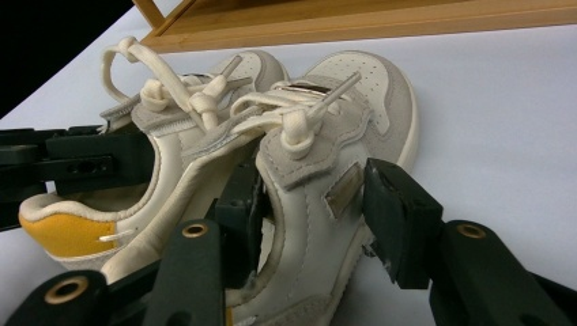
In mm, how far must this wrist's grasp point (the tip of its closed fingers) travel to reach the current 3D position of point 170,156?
54

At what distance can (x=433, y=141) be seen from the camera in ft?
0.484

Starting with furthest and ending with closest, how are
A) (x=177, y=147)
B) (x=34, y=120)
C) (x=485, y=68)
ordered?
(x=34, y=120) > (x=485, y=68) > (x=177, y=147)

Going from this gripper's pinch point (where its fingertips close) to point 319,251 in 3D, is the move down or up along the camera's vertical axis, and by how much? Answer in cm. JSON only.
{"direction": "down", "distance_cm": 1.9}

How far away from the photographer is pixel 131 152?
0.370ft

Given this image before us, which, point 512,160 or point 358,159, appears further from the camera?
point 512,160

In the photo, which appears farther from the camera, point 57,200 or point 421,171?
point 421,171

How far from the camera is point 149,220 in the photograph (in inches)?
4.00

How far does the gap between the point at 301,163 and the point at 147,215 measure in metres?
0.057

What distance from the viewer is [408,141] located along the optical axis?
0.122 m

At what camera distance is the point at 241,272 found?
0.072 metres

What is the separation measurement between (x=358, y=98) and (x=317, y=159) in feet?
0.168

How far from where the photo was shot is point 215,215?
7.0cm

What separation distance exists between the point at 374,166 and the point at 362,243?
0.028 m

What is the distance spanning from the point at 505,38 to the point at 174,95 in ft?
0.618

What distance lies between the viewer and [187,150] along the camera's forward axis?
4.63 inches

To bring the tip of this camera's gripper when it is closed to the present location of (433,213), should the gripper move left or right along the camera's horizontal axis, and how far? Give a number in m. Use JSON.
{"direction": "right", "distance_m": 0.024}

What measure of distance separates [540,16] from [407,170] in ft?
0.442

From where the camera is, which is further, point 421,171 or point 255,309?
point 421,171

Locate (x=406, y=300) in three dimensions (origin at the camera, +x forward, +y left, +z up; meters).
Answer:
(0.110, -0.044, -0.052)

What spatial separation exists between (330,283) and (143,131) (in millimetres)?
95

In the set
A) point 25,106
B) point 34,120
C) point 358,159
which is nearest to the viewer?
point 358,159

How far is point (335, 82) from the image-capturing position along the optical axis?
139 mm

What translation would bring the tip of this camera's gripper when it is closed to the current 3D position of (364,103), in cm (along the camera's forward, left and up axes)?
(1.0, -2.3, 3.1)

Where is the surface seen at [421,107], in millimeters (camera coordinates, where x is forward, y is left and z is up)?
(163, -73, 30)

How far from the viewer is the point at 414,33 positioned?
20.1cm

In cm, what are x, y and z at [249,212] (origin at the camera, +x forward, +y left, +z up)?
(7.1, 0.9, -1.2)
